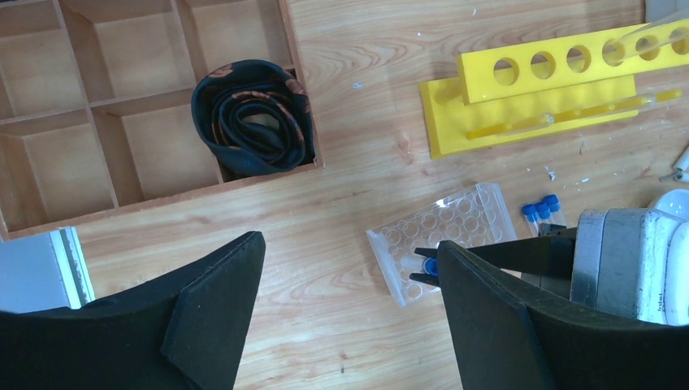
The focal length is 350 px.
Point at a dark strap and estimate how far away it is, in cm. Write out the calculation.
Position in the image: (249, 88)
Edge pixels: (195, 127), (309, 109)
Size in pixels = √((309 - 195)² + (127 - 109)²) = 115 px
True size ≈ 8.7 cm
Distance from the camera = focal length × true size / size in pixels = 350 × 8.7 / 115 = 26.5 cm
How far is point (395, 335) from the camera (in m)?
0.37
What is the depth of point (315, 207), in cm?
35.0
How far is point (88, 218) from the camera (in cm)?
27.9
